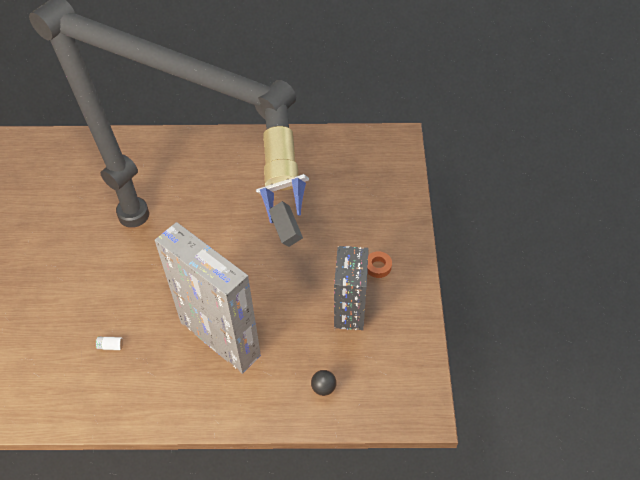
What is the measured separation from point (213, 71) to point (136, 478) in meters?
1.419

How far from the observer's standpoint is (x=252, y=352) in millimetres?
1520

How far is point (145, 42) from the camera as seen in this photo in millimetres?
1383

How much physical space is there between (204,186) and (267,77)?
5.400 feet

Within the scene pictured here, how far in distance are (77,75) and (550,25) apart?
274.0 centimetres

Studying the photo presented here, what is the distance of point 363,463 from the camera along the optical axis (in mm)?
2312

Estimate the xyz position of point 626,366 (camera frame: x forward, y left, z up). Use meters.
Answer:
(2.499, -1.023, -0.422)

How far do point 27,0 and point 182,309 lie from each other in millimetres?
2834

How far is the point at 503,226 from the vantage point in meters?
2.856

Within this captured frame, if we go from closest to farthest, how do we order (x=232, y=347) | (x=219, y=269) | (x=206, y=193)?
(x=219, y=269) < (x=232, y=347) < (x=206, y=193)

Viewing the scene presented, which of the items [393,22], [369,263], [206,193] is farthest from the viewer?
[393,22]

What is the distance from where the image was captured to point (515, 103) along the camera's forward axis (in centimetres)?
325.8

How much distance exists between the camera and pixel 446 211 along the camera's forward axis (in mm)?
2903

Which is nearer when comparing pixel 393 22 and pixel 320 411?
pixel 320 411

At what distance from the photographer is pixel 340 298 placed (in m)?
1.503

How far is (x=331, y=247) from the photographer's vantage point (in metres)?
1.730

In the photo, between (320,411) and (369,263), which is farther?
(369,263)

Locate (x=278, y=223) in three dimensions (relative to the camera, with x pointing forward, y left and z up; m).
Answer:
(1.348, 0.075, 0.030)

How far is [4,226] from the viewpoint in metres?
1.778

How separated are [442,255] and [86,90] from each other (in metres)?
1.634

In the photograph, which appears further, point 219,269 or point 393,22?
point 393,22

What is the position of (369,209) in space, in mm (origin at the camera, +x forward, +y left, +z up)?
(1796, -119, 73)

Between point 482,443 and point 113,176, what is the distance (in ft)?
4.680
